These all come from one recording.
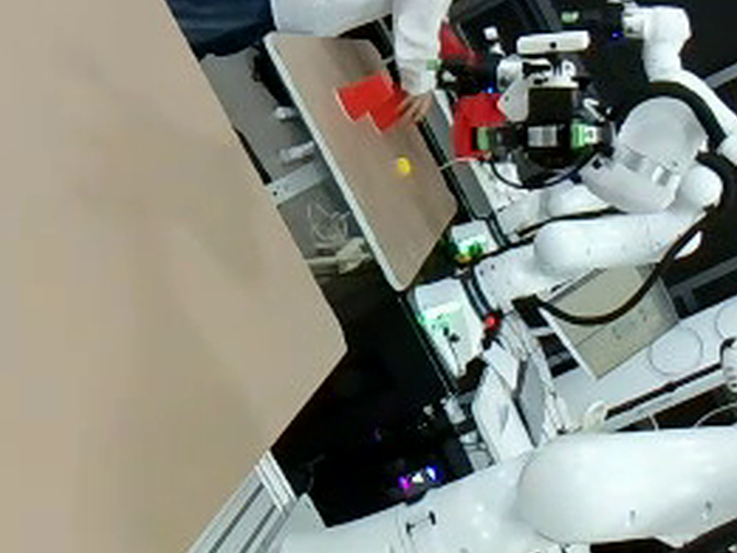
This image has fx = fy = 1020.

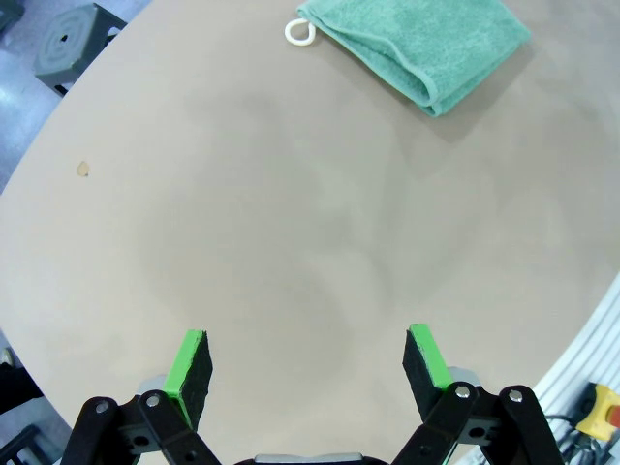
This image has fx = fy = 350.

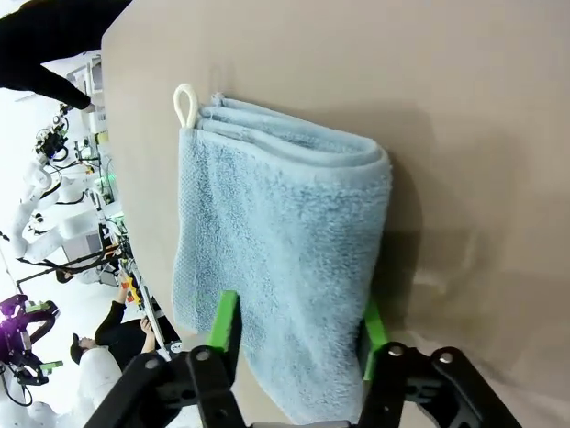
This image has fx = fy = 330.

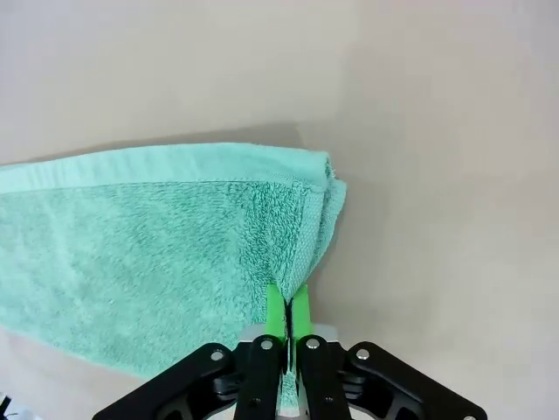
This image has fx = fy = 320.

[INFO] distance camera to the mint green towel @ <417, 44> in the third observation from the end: 30 centimetres
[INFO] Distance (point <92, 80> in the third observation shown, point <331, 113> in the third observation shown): 181 centimetres
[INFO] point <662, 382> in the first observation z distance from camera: 336 centimetres
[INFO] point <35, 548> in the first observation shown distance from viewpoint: 55 centimetres
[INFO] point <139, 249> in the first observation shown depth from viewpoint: 85 centimetres
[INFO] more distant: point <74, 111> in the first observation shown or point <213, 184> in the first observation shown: point <213, 184> in the first observation shown
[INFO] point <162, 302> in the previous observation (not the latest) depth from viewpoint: 65 centimetres
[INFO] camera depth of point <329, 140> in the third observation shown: 13 centimetres
